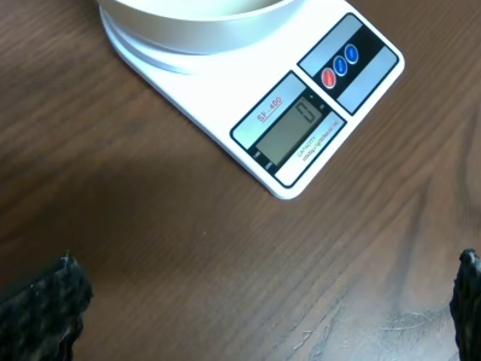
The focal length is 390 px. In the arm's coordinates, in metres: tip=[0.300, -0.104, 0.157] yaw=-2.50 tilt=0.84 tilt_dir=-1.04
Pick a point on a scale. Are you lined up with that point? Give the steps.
Scale: at (277, 95)
Where the gripper would land if lowered vertically: (242, 291)
Error right in the image ≈ 0.019 m
Error up in the image ≈ 0.128 m
Image right, in the arm's axes = (cos(yaw), sin(yaw)) = (cos(-2.50), sin(-2.50)) = (-0.801, -0.598)
Image up, in the arm's axes = (-sin(yaw), cos(yaw)) = (0.598, -0.801)
Move = error right · image right + error up · image up = 0.019 · (-0.801, -0.598) + 0.128 · (0.598, -0.801) = (0.061, -0.114) m
Goal = tip + move = (0.300, -0.104) + (0.061, -0.114) = (0.361, -0.218) m
Length of the move = √(0.061² + (-0.114)²) = 0.129 m
Lined up (within 0.02 m)? 0.129 ≥ 0.02, so no
